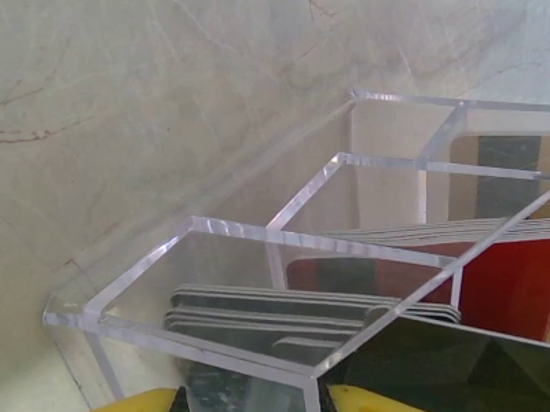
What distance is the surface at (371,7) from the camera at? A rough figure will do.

0.14 m.

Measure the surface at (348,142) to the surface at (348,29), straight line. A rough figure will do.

0.03 m.

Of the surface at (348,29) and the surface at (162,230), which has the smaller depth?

The surface at (162,230).

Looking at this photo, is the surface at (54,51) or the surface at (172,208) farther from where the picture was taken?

The surface at (172,208).

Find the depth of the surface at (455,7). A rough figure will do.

0.18 m.

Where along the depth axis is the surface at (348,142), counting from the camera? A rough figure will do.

0.15 m.

